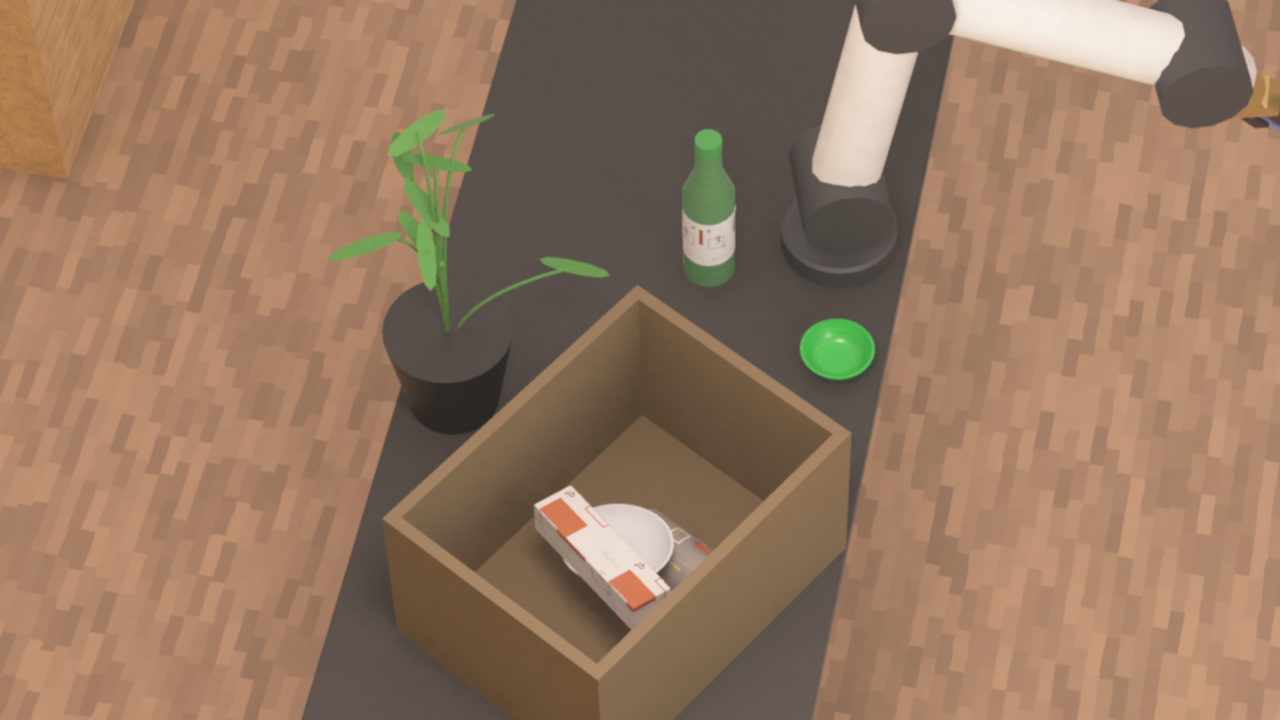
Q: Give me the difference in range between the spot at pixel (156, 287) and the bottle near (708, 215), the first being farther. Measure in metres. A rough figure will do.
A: 1.0 m.
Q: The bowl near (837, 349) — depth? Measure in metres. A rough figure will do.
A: 4.3 m.
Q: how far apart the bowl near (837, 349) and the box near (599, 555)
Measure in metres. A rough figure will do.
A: 0.5 m.
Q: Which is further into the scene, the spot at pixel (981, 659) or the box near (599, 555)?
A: The spot at pixel (981, 659).
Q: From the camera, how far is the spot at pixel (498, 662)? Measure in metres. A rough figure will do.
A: 4.0 m.
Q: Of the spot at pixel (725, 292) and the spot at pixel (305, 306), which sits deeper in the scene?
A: The spot at pixel (305, 306).
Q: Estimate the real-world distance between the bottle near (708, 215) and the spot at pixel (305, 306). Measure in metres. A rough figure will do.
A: 1.1 m.
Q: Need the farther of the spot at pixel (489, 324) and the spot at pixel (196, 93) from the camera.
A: The spot at pixel (196, 93).
